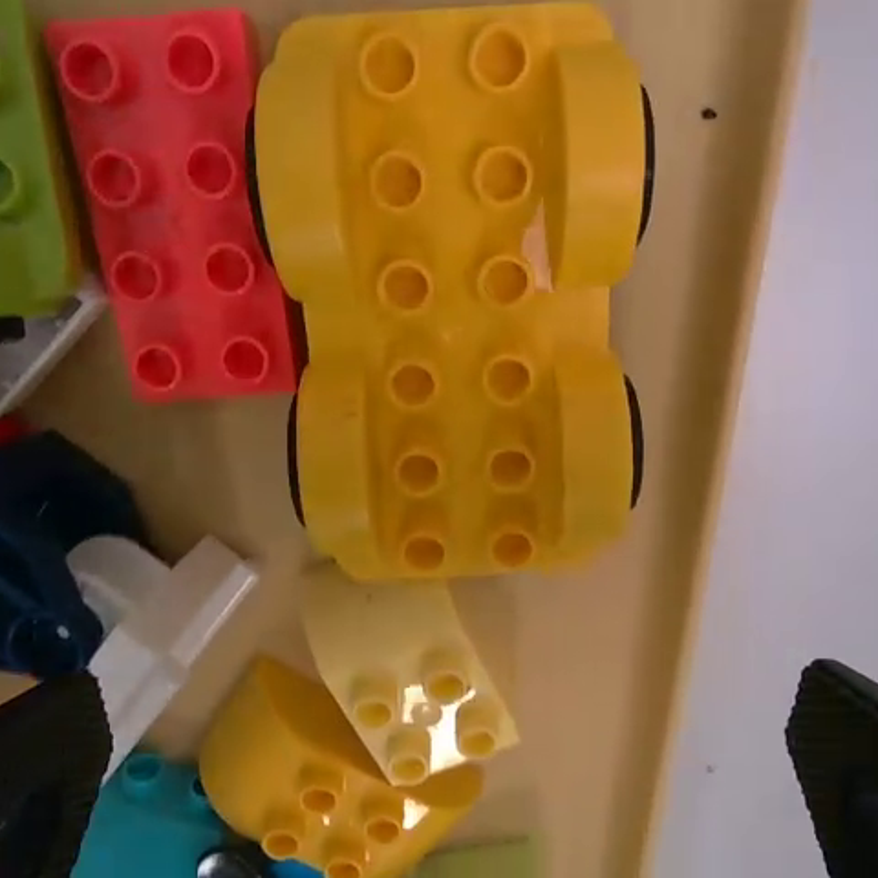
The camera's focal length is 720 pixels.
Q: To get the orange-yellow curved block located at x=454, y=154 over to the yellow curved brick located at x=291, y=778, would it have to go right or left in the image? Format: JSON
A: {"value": "left"}
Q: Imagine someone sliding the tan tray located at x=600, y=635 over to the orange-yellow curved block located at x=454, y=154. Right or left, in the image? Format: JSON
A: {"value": "left"}
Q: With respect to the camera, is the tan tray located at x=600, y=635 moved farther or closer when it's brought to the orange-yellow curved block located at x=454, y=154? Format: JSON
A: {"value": "closer"}
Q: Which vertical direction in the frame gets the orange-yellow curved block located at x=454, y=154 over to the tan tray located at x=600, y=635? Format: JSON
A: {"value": "down"}
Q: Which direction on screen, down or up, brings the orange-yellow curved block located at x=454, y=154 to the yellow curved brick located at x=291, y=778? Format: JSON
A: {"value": "down"}
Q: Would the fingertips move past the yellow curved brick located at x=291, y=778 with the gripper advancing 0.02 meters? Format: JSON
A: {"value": false}
